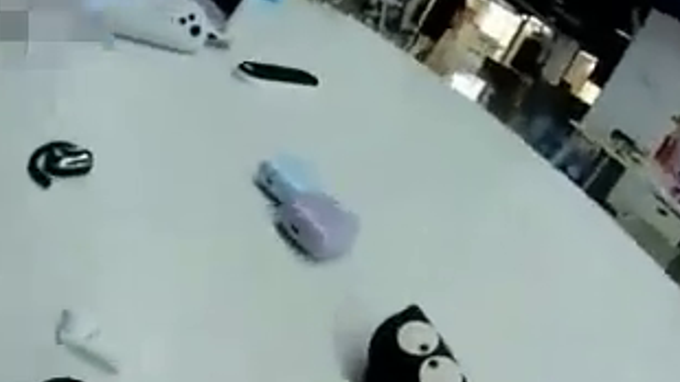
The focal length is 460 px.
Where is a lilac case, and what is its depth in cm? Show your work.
Position in the image: (312, 220)
Edge pixels: (288, 202), (347, 247)
Size in the image = sqrt((347 - 288)^2 + (247 - 202)^2) = 74 px
True size: about 5.0 cm
Distance from the camera = focal length * true size / size in the image = 460 * 5.0 / 74 = 31.1 cm
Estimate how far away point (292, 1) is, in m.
1.243
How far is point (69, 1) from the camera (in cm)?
45.1
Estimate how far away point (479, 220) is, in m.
0.489
